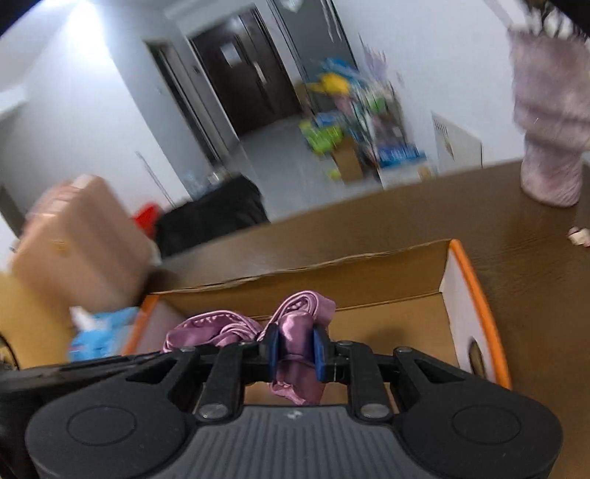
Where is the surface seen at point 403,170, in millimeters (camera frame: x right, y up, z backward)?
(559, 501, -1299)

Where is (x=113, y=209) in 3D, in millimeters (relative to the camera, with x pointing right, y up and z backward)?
(-315, 98, -390)

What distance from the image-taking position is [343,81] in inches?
72.48

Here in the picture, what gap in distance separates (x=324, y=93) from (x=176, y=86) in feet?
6.413

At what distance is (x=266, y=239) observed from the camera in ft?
1.390

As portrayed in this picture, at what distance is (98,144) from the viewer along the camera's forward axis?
204.3 cm

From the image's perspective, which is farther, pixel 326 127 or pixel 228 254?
pixel 326 127

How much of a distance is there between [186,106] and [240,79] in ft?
4.080

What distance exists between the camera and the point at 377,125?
159.5cm

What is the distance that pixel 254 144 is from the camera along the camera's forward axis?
12.074 ft

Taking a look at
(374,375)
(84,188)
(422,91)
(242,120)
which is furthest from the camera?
(242,120)

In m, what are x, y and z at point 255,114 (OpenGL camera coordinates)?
(-0.671, 2.479, -3.976)

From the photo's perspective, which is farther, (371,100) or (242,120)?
(242,120)

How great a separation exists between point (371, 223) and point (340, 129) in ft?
7.337

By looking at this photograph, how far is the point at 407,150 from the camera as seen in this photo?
148.6 centimetres

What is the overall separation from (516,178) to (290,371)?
44.2cm

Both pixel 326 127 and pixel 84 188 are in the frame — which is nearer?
pixel 84 188

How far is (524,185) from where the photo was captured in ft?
0.940

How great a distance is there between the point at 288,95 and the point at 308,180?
2.555m

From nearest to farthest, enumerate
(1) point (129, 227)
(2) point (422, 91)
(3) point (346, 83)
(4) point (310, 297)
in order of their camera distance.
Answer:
(4) point (310, 297) < (1) point (129, 227) < (2) point (422, 91) < (3) point (346, 83)

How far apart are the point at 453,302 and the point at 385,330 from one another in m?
0.070

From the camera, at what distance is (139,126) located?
79.12 inches

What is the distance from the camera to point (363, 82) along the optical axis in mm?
1639
